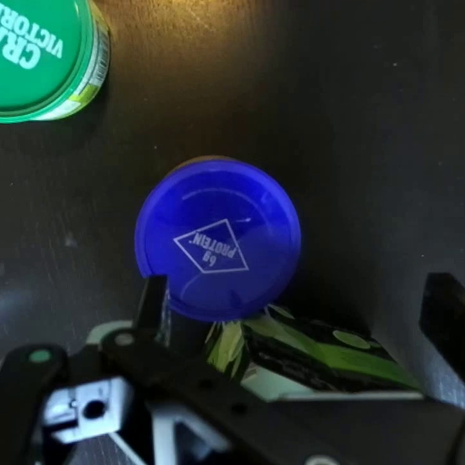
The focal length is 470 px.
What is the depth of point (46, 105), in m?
0.230
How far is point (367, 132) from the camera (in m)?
0.303
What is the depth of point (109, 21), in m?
0.284
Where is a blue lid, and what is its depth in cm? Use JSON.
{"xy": [219, 228], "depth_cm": 24.6}
